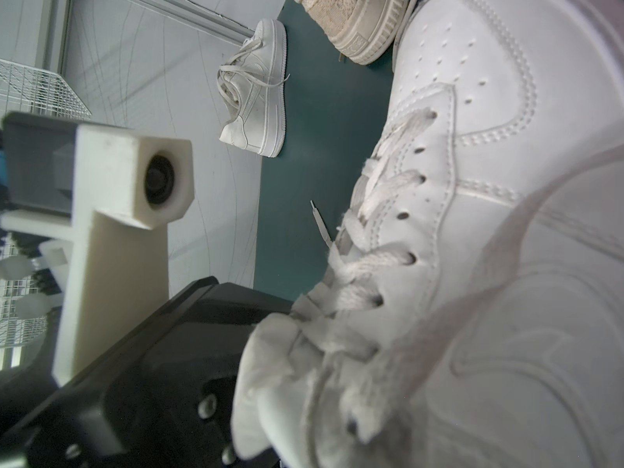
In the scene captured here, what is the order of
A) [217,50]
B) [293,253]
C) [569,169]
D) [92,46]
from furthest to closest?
[217,50], [92,46], [293,253], [569,169]

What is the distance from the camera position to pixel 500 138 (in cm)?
7.7

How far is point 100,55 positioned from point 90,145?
2.187 ft

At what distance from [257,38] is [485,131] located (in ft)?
1.749

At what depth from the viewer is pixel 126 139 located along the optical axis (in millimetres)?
93

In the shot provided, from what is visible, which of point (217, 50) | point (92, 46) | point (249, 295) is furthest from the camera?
point (217, 50)

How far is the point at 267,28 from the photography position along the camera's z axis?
49.0cm

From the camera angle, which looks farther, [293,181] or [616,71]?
[293,181]

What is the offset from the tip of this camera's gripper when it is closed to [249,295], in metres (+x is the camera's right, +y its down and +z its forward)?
(-0.043, -0.022, 0.039)

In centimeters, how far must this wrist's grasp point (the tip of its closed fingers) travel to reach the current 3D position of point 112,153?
11.0

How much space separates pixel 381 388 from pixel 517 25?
11.6 centimetres

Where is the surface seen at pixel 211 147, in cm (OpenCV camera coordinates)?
(-23.6, -19.4, 64.7)

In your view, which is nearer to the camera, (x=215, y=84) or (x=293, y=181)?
(x=293, y=181)

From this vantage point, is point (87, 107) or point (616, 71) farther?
point (87, 107)

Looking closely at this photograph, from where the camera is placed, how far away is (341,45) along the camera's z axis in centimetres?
25.4

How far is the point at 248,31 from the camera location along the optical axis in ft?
2.177

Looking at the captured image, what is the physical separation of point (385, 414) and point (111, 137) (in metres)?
0.115

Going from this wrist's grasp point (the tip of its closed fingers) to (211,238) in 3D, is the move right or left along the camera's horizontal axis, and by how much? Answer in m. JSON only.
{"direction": "left", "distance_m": 0.250}

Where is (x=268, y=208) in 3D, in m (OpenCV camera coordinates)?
(-0.084, -0.049, 0.531)

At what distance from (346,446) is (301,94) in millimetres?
434

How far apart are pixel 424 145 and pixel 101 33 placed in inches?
29.46

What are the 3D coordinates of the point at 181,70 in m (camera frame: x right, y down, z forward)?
(-0.295, -0.351, 0.623)

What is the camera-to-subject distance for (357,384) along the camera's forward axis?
2.65 inches

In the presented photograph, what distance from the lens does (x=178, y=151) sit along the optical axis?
0.109 m

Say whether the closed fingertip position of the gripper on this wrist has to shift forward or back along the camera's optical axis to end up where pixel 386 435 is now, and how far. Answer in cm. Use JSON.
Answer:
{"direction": "back", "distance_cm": 3.3}

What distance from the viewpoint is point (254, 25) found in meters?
0.659

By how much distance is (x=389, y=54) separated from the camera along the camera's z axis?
9.06 inches
